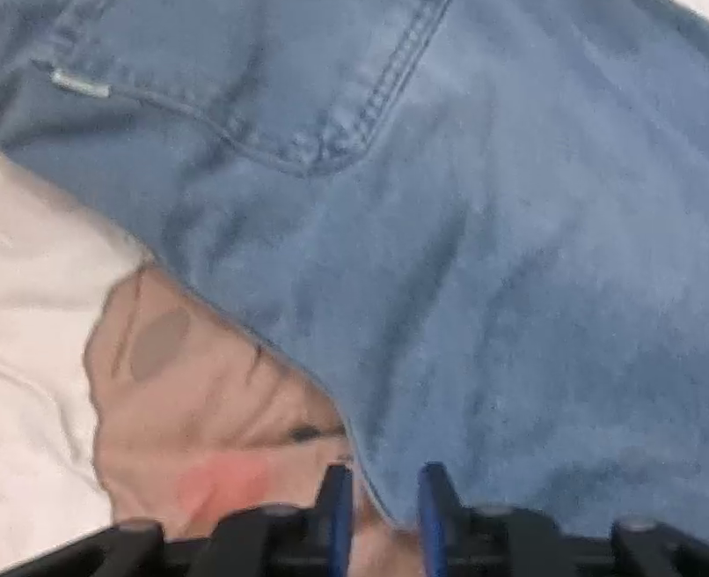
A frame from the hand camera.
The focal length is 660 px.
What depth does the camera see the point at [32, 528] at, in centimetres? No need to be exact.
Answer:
Roughly 23 centimetres.
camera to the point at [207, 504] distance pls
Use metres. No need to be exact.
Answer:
The depth is 0.24 metres.
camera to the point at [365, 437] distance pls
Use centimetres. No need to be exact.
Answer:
23 centimetres from the camera.
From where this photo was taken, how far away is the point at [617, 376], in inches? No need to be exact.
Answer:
Estimated at 9 inches.
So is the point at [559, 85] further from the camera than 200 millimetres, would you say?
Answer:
yes
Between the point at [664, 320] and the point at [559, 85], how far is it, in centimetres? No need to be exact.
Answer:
Around 12 centimetres, point to point.
